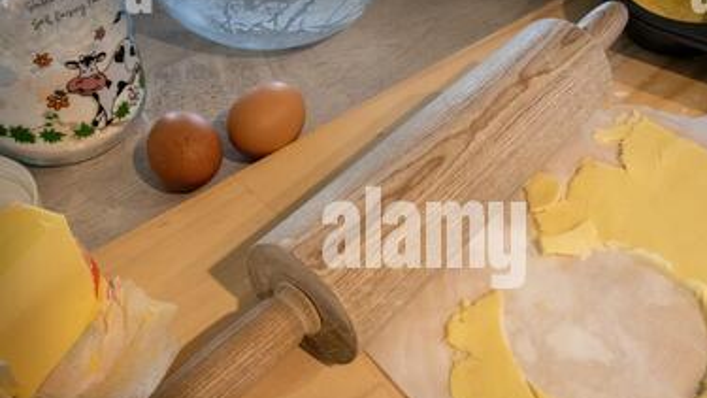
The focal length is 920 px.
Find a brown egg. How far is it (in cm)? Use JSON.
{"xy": [183, 151], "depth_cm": 51.2}
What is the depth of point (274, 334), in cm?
42.5
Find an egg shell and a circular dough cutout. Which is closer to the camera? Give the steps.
Egg shell: at (266, 119), depth ≈ 53.4 cm
Circular dough cutout: at (608, 336), depth ≈ 47.1 cm
Comparison: 47.1 < 53.4
Closer: circular dough cutout
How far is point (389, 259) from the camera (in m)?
0.444
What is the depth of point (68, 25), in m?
0.486
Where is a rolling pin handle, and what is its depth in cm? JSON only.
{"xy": [229, 364], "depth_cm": 41.1}
